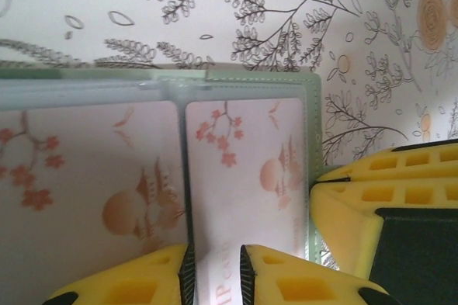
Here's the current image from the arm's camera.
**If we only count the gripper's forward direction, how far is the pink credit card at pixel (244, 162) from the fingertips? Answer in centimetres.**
3.4

